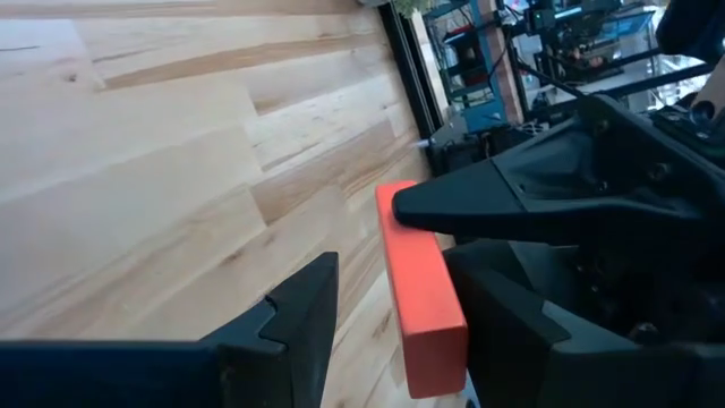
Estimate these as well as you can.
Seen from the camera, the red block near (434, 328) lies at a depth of 84 mm.
